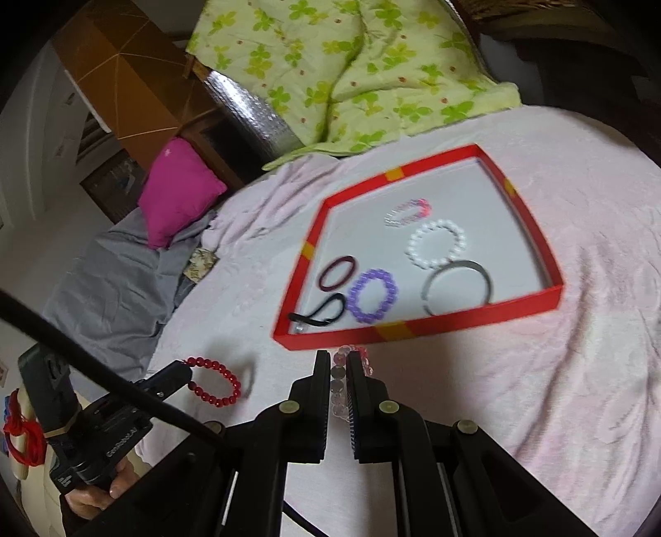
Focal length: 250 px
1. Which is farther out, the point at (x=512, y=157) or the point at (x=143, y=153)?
My answer is the point at (x=143, y=153).
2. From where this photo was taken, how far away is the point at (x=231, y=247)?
That's 67.9 cm.
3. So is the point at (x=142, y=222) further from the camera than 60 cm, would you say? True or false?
True
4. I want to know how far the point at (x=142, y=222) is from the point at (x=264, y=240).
My estimate is 75.2 cm.
